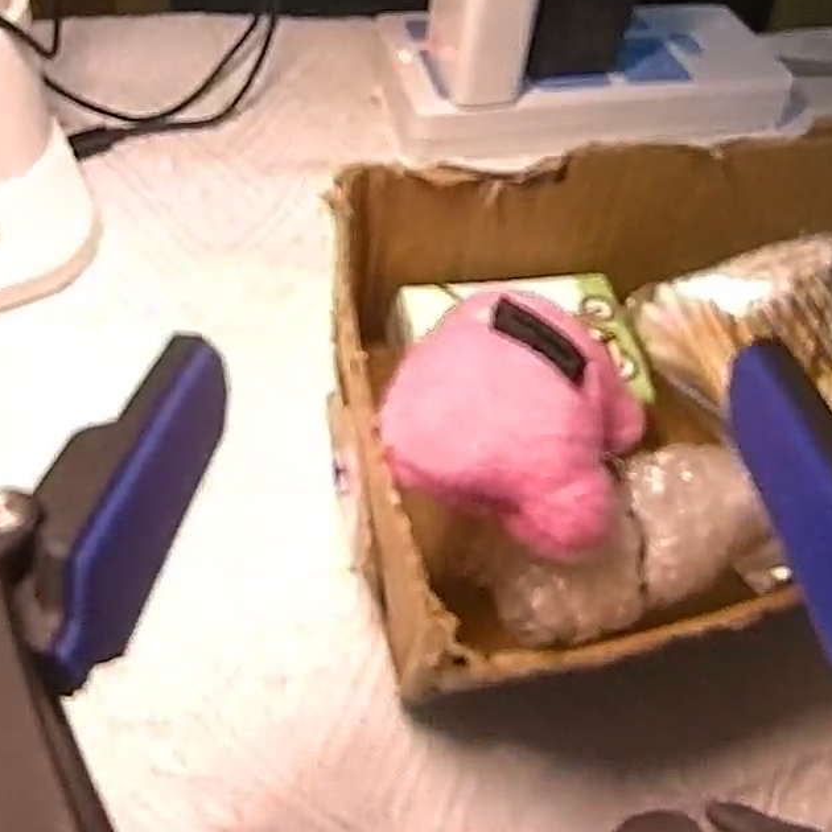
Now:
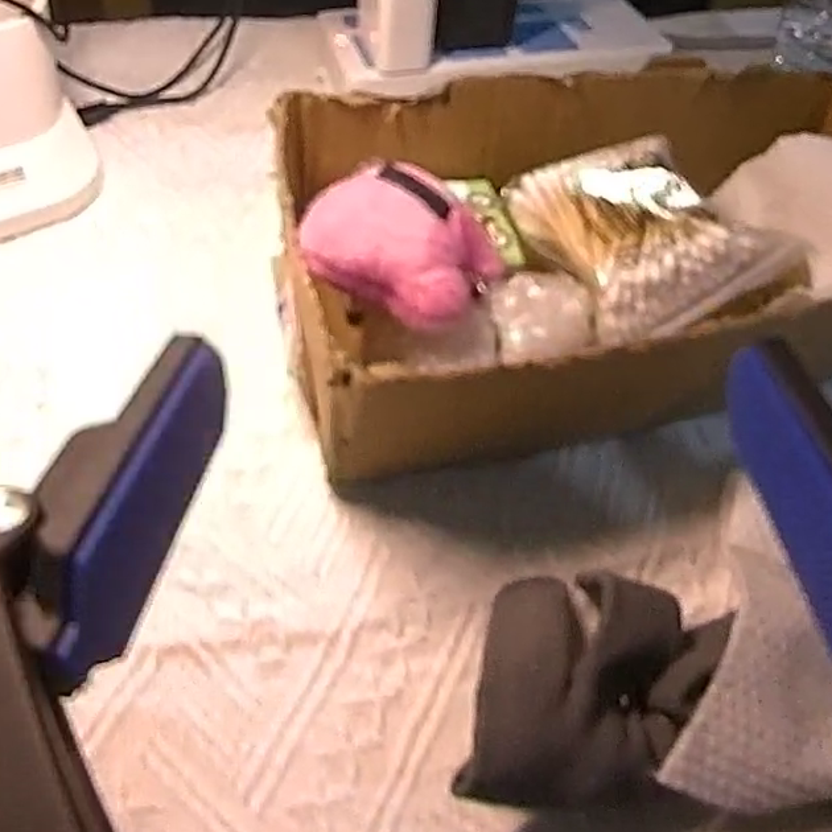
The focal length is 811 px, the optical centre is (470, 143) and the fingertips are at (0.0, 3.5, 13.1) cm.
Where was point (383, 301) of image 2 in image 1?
[501, 520]
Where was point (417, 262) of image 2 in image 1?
[552, 470]
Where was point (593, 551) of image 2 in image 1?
[722, 766]
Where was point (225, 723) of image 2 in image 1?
out of view
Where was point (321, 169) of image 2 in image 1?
[390, 262]
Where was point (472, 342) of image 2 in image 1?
[611, 557]
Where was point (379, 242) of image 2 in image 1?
[502, 447]
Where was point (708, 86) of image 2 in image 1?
out of view
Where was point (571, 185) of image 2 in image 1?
[725, 308]
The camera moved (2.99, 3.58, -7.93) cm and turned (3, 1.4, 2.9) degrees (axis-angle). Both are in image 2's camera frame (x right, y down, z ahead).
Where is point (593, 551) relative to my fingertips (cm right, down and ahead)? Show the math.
Same point in image 1: (722, 766)
Lens distortion: too large to triangulate
Estimated depth ≈ 22.5 cm
Right of the camera ≈ 3.8 cm
Down from the camera ≈ 12.6 cm
Offset = (right, down, depth) - fingertips = (3.8, 12.6, 22.5) - (0.0, 3.5, 13.1) = (3.8, 9.1, 9.4) cm
If I closed now, would that point be between the fingertips? no
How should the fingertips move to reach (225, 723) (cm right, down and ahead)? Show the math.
Same point in image 1: out of view, so can't triangulate
Estimated depth ≈ 16.4 cm
Right of the camera ≈ -6.4 cm
Down from the camera ≈ 15.1 cm
Offset = (right, down, depth) - fingertips = (-6.4, 15.1, 16.4) - (0.0, 3.5, 13.1) = (-6.4, 11.6, 3.3) cm
If I closed now, would that point be between the fingertips? no
